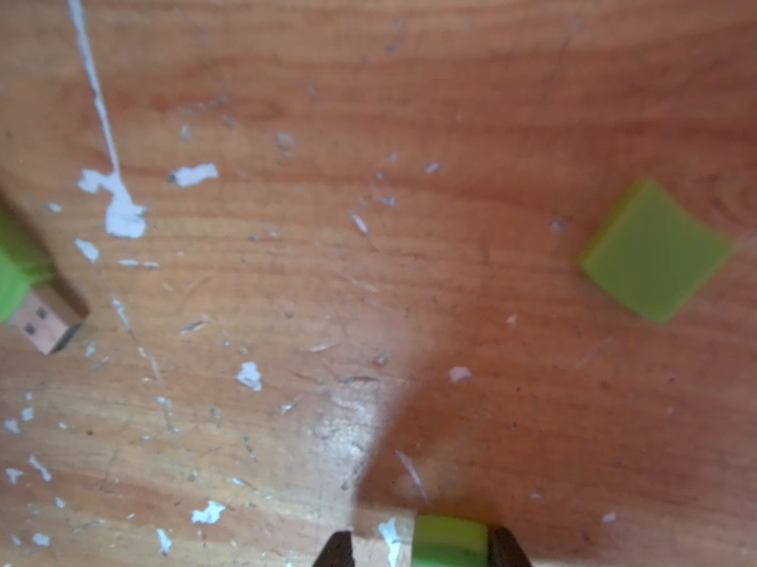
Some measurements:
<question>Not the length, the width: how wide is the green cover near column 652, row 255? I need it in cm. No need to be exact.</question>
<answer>around 2 centimetres</answer>
